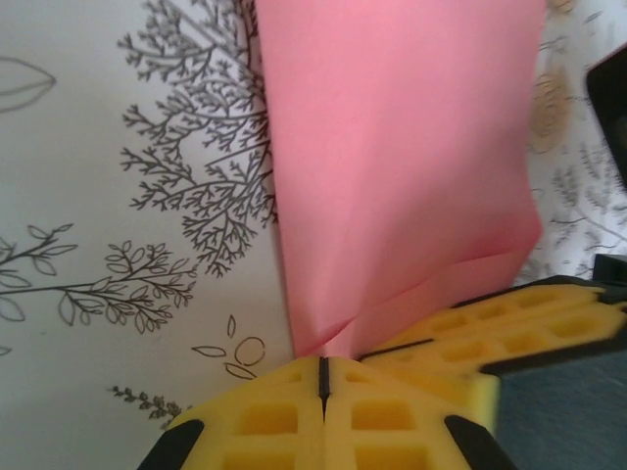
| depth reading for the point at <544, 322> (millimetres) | 90 |
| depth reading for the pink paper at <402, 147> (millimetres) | 99 |
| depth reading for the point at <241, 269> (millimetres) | 82 |
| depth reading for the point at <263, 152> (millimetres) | 79 |
